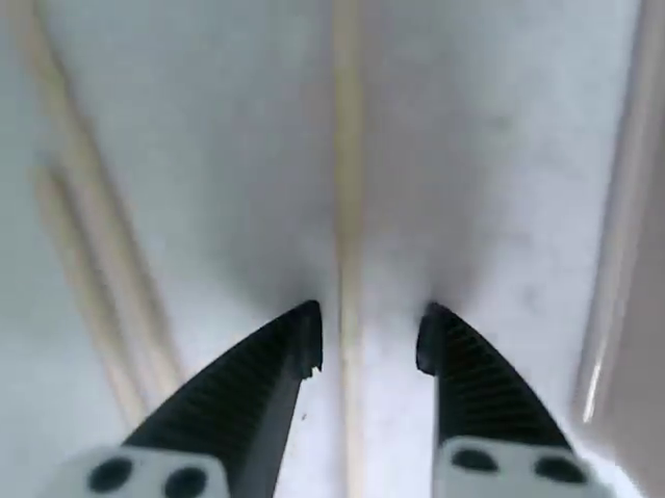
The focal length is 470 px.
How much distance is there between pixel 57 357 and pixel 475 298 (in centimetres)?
13.5

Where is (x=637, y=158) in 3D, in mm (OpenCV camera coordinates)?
(88, -26, 138)

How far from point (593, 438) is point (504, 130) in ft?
0.388

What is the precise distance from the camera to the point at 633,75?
0.130 m

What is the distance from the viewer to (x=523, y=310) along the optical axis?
155 millimetres

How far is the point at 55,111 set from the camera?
12.5 cm

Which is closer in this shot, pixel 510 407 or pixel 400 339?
pixel 510 407

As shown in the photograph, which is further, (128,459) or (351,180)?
(351,180)

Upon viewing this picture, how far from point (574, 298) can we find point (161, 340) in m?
0.133

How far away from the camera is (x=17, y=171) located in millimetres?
130

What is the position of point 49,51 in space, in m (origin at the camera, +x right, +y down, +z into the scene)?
(-0.073, -0.051, 0.120)

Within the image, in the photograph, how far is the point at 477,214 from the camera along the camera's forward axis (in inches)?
5.59

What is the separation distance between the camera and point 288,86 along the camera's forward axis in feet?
0.414

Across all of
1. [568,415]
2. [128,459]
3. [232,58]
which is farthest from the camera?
[568,415]

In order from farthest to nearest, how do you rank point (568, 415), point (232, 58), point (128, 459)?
point (568, 415)
point (232, 58)
point (128, 459)

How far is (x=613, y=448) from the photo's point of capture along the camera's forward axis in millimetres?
171

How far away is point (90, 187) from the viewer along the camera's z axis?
0.132m

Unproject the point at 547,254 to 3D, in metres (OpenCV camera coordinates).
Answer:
(0.067, 0.002, 0.148)

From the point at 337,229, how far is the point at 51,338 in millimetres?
97

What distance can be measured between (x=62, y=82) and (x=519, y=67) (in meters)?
0.121

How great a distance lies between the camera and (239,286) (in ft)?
0.480

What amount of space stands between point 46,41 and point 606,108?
0.494 feet

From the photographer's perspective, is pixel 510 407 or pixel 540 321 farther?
pixel 540 321
